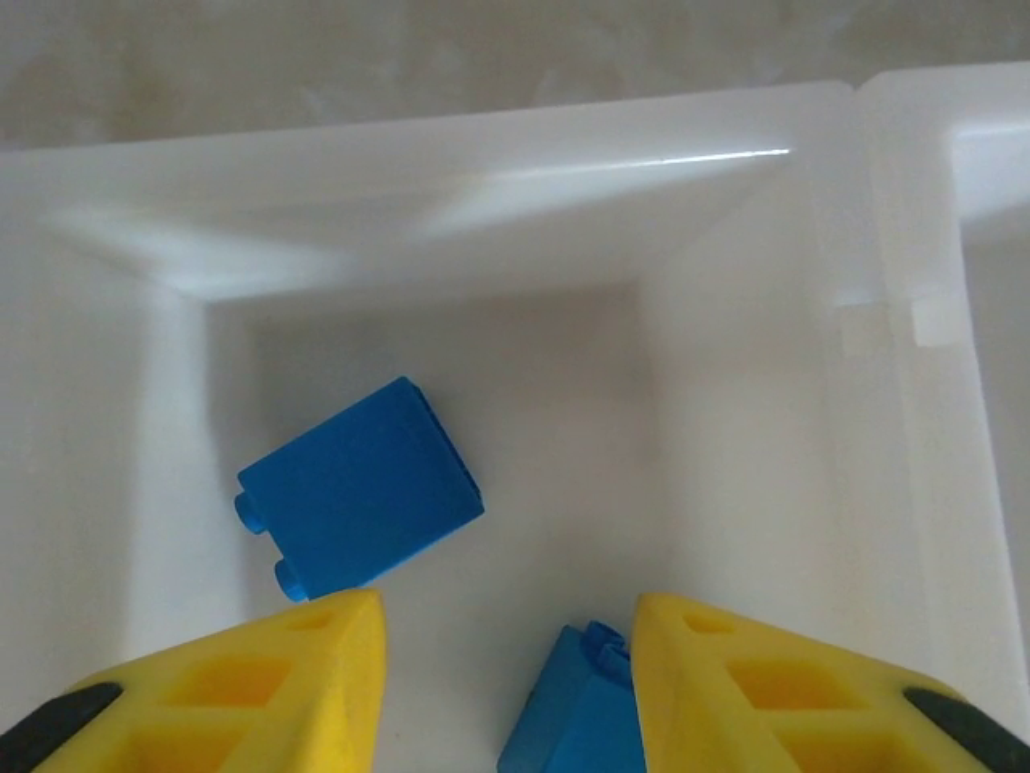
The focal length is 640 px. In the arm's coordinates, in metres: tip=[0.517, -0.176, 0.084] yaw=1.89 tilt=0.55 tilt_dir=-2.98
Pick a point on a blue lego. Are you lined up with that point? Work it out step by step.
Blue lego: pixel (572, 709)
Going straight down, the gripper lands at: (483, 551)
Error right in the picture ≈ 0.017 m
Error up in the picture ≈ -0.027 m
Picture right, in the arm's axes = (cos(yaw), sin(yaw)) = (cos(1.89), sin(1.89)) = (-0.314, 0.949)
Picture up, in the arm's axes = (-sin(yaw), cos(yaw)) = (-0.949, -0.314)
Move = error right × picture right + error up × picture up = 0.017 × (-0.314, 0.949) + (-0.027) × (-0.949, -0.314) = (0.020, 0.025) m
Goal = tip + move = (0.517, -0.176) + (0.020, 0.025) = (0.537, -0.151) m
Distance to move = √(0.020² + 0.025²) = 0.032 m
Lined up (within 0.02 m)? 0.032 ≥ 0.02, so no
